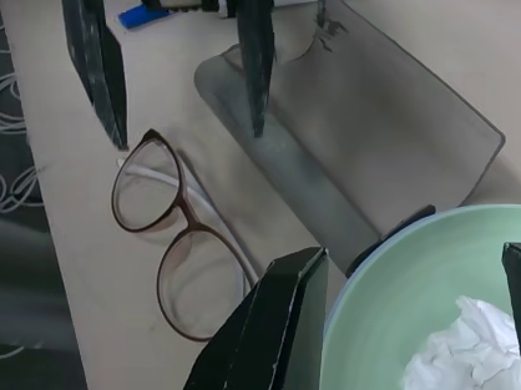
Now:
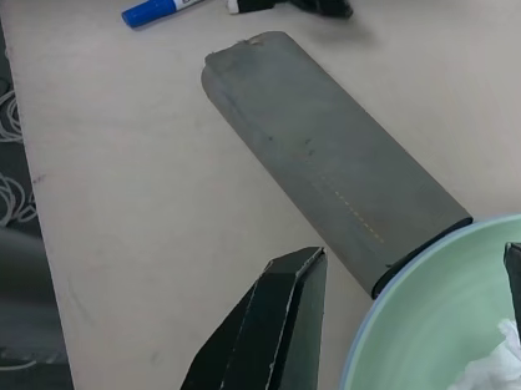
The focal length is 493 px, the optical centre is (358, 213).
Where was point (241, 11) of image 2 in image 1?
[229, 16]
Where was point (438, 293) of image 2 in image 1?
[405, 274]
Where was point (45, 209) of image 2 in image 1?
[48, 196]
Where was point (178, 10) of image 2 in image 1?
[172, 13]
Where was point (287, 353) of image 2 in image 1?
on the gripper
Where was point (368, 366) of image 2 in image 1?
[342, 335]
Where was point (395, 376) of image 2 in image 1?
[366, 345]
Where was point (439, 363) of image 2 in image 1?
[405, 334]
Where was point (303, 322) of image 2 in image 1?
on the gripper
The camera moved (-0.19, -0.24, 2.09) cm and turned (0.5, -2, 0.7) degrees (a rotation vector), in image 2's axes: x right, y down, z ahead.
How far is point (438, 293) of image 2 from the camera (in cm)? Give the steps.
Same point in image 1: (405, 274)
Lens distortion: small
With the camera's turn undone = (405, 274) rotated by (-0.5, 2, -0.7) degrees = (423, 278)
Parallax in x = 423 − 438 = -15 px
Pixels from centre = 423 − 358 = 65 px
Depth = (focal length × move right − pixels from centre × move ahead) / parallax = (493 × (-0.19) − 65 × 2.09) / (-15) = (-93.67 − 135.85) / (-15) = -229.52 / (-15) = 15.3 cm
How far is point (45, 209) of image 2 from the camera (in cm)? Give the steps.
Same point in image 1: (48, 196)
Lens distortion: small
With the camera's turn undone = (48, 196) rotated by (-0.5, 2, -0.7) degrees = (71, 204)
Parallax in x = 71 − 45 = 26 px
Pixels from centre = 71 − 358 = -287 px
Depth = (focal length × move right − pixels from centre × move ahead) / parallax = (493 × (-0.19) − (-287) × 2.09) / 26 = (-93.67 − (-599.83)) / 26 = 506.16 / 26 = 19.5 cm
